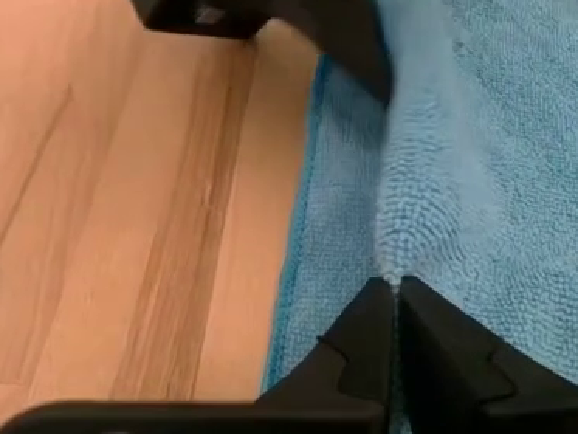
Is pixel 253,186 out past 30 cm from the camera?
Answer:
No.
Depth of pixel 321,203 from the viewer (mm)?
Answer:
168 mm.
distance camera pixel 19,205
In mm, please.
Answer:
180 mm.
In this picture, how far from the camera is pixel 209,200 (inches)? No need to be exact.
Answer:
7 in.
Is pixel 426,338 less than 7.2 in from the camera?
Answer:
Yes.
